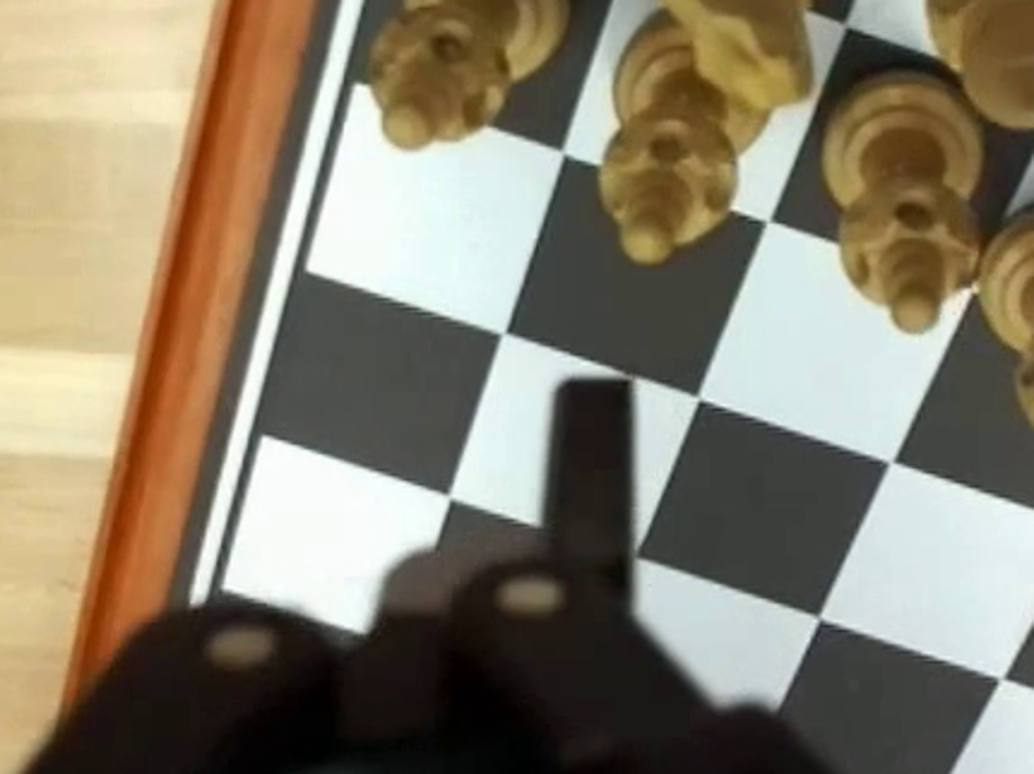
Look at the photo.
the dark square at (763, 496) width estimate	0.038 m.
